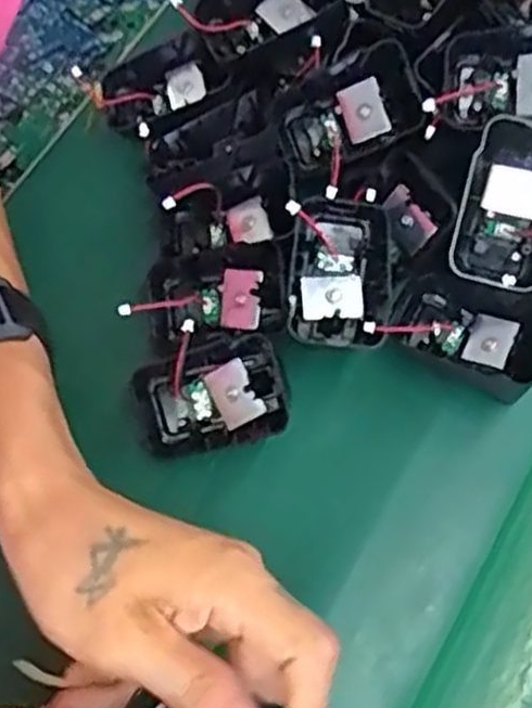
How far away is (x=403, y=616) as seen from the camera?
340 mm

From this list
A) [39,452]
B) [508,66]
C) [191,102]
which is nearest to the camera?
[39,452]

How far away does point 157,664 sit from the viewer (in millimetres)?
265

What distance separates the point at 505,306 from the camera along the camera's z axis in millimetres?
364

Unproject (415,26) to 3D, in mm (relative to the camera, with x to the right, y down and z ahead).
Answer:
(72, -157, 391)

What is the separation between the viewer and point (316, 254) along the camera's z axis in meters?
0.372

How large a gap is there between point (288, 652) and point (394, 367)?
0.158m

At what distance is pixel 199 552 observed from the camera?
10.74 inches

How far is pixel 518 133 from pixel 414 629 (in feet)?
0.709

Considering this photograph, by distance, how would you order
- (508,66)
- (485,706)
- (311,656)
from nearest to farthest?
1. (311,656)
2. (485,706)
3. (508,66)

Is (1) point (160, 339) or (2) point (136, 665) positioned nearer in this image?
(2) point (136, 665)

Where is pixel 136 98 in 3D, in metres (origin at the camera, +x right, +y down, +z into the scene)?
(-0.067, -0.133, 0.428)

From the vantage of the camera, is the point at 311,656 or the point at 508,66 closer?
the point at 311,656

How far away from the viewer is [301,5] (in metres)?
0.396

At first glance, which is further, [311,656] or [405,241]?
[405,241]

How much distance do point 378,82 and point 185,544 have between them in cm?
23.4

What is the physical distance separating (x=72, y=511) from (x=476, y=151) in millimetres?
223

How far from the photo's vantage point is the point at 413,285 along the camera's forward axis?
0.377m

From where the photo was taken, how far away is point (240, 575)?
268 mm

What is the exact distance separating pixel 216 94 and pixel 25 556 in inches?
9.90

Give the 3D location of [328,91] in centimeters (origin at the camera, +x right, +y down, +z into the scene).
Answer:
(3.1, -12.7, 39.8)

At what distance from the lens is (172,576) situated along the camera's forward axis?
0.882ft

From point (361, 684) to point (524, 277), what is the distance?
19.3cm
